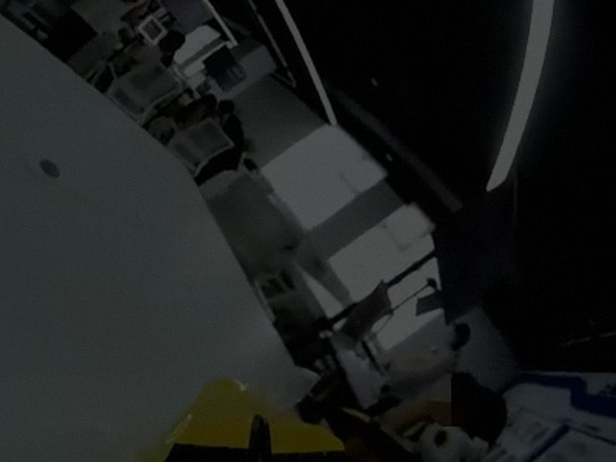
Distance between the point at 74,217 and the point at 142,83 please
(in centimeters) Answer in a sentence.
distance from the point at 74,217 to the point at 142,83 is roughly 229cm

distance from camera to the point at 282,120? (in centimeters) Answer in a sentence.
The picture puts the point at 282,120 at a depth of 593cm.

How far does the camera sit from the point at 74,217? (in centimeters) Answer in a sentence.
The z-distance from the camera to the point at 74,217 is 37cm.

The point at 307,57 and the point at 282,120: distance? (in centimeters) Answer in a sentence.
The 3D distance between the point at 307,57 and the point at 282,120 comes to 184cm.

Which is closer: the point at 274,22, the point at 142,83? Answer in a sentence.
Weighing the point at 274,22 against the point at 142,83 for camera distance, the nearer is the point at 142,83.

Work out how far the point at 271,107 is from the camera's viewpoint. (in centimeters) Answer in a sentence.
Seen from the camera, the point at 271,107 lies at a depth of 608cm.

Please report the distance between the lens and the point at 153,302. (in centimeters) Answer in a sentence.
The point at 153,302 is at a depth of 44cm.

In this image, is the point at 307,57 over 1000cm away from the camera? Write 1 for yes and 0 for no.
0

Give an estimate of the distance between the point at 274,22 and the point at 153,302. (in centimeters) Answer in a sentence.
Measured point to point, the point at 274,22 and the point at 153,302 are 549cm apart.

